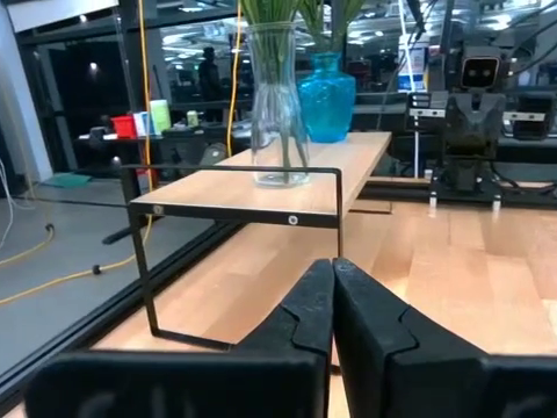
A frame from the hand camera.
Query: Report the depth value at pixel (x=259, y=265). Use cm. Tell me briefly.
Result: 53.4 cm or so.
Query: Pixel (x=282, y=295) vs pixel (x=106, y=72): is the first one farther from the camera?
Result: nope
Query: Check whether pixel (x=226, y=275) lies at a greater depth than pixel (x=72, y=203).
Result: nope
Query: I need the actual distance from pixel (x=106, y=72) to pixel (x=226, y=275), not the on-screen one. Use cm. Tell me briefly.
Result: Approximately 410.6 cm.
